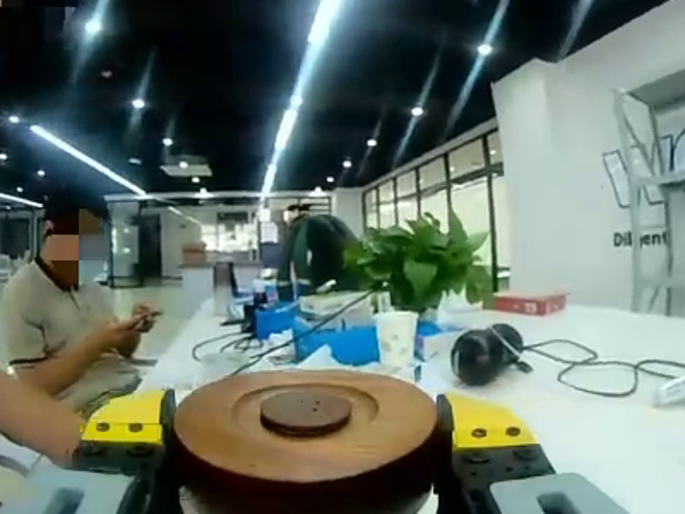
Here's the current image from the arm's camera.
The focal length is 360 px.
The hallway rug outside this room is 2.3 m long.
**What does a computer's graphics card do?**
It processes and renders the images shown on a display.

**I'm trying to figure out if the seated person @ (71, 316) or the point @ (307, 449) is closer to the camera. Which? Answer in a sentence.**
Of the two, the seated person @ (71, 316) and the point @ (307, 449), the one nearest the camera is the point @ (307, 449).

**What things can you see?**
In view are a round wooden object, yellow and black gripper jaws, a leafy green plant, a paper cup, a black rounded device, cables, a red box, a white table and a seated person.

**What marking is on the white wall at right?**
It has large dark lettering with smaller dark text below it.

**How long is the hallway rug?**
2.3 m

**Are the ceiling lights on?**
Yes, the ceiling lights are on.

